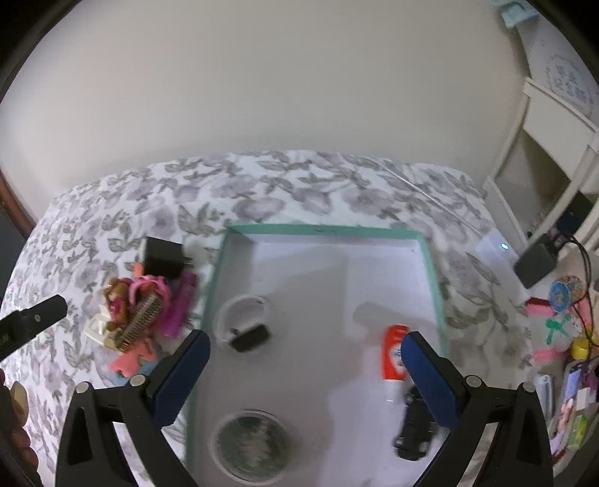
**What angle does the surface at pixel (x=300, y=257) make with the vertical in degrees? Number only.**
89

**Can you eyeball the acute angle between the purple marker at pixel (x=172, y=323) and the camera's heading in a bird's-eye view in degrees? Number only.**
14

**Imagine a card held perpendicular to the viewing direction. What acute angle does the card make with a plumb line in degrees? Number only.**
53

